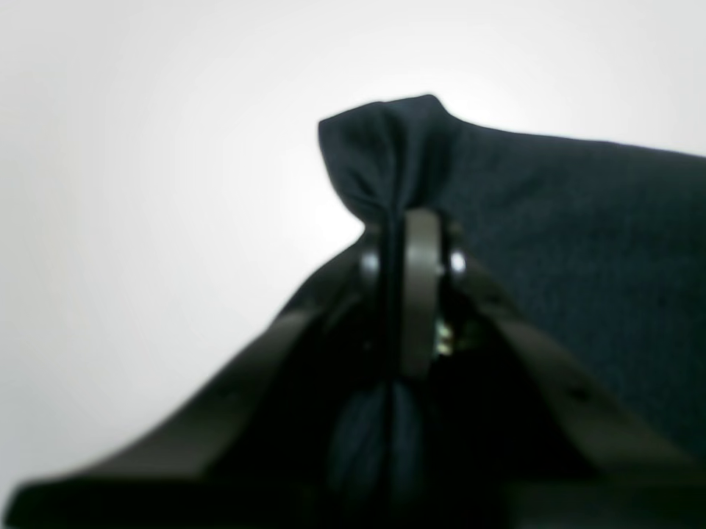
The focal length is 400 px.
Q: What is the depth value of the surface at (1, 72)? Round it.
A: ~7 inches
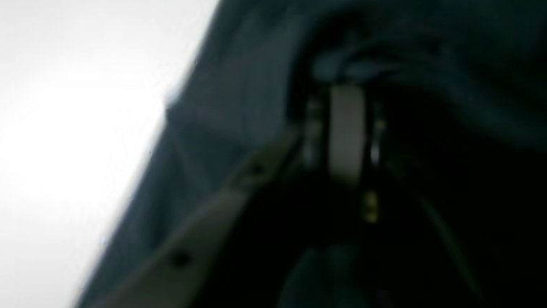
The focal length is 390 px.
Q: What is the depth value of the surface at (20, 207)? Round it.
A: ~7 inches
